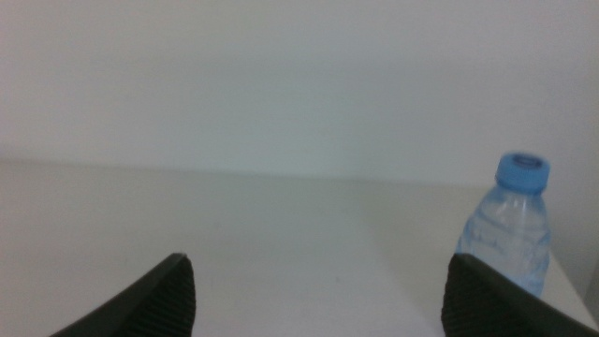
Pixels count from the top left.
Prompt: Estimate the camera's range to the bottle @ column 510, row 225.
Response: 0.288 meters

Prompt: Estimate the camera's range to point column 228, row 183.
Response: 0.623 meters

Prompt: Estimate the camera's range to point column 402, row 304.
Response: 0.393 meters

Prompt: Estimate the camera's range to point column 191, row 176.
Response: 0.643 meters

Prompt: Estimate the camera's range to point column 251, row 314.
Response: 0.381 meters

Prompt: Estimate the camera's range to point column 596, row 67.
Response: 0.520 meters

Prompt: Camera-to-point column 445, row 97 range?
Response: 0.553 meters

